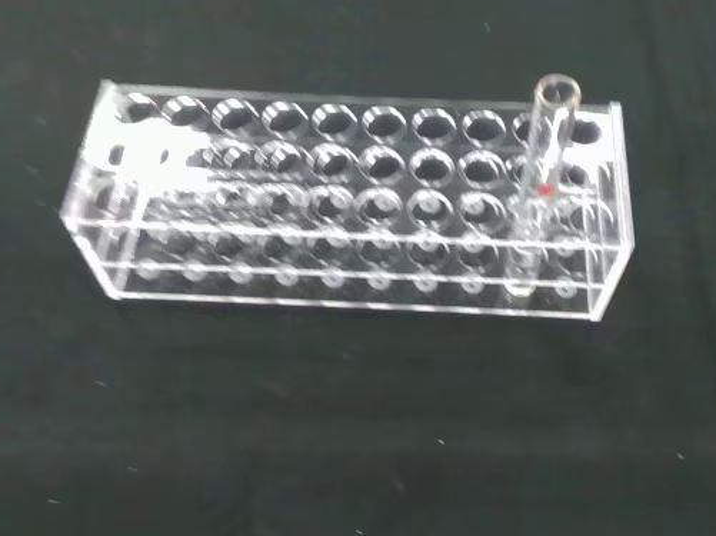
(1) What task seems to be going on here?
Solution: Placing or removing a test tube
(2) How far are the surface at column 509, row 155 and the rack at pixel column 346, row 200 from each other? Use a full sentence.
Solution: The vector from the surface at column 509, row 155 to the rack at pixel column 346, row 200 has a length of 8.4 cm.
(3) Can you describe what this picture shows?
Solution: A clear plastic rack with rows of round holes sits on a dark surface, with a single glass test tube standing in it near the right end.
